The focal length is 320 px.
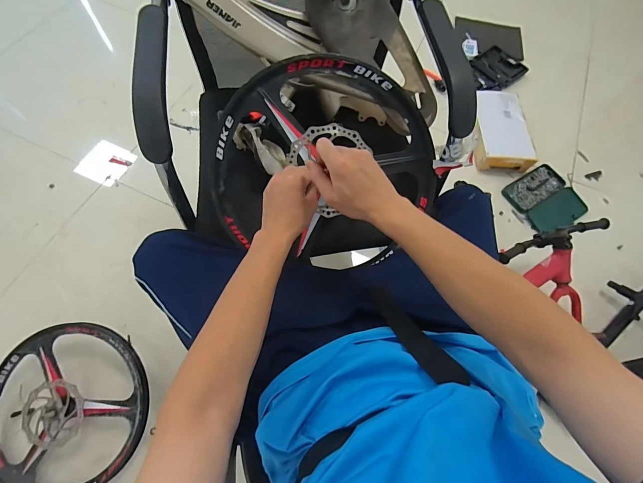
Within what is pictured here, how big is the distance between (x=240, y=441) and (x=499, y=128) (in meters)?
1.41

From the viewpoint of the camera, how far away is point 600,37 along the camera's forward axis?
1.70m

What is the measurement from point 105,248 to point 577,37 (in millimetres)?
2395

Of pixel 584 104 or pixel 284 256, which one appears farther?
pixel 584 104

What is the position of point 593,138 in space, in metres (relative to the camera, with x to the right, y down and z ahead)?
(1.153, -0.435, 1.341)

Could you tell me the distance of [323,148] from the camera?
0.40 metres

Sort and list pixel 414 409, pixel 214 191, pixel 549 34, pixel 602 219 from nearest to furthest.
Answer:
1. pixel 414 409
2. pixel 214 191
3. pixel 602 219
4. pixel 549 34

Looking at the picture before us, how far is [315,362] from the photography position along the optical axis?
424mm

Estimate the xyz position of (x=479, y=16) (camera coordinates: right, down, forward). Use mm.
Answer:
(844, -1205, 1694)

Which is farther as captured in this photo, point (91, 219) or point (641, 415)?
point (91, 219)

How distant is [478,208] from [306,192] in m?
0.37

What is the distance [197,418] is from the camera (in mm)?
272

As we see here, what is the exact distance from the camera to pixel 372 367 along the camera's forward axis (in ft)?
1.23

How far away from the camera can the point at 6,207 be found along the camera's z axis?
1.26 metres

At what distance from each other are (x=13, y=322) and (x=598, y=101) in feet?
8.16

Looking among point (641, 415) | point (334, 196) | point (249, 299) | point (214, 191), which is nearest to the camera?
point (641, 415)

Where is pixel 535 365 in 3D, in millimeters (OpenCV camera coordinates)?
(192, 112, 284)

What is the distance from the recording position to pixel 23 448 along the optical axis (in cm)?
78.4

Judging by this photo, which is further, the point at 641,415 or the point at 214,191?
the point at 214,191

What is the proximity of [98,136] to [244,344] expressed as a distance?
220.4cm

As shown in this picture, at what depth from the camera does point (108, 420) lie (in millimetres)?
866

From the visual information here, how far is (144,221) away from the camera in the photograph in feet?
3.67

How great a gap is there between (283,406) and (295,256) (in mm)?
262
